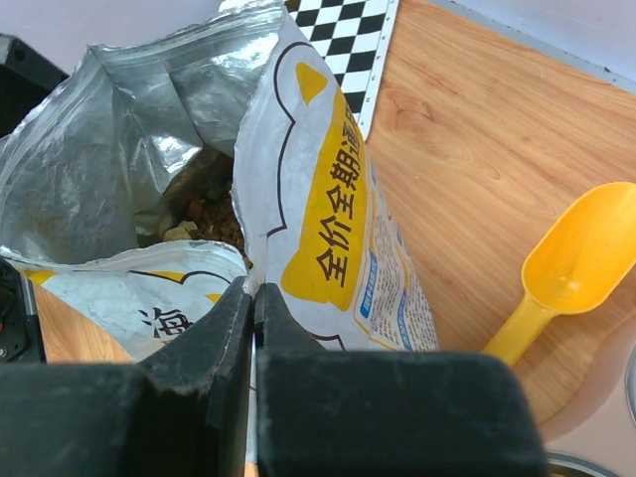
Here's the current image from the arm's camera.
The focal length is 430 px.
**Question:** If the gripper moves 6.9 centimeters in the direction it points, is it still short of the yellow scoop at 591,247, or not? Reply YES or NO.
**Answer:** YES

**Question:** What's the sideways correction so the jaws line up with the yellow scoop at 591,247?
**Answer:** right: 25.7 centimeters

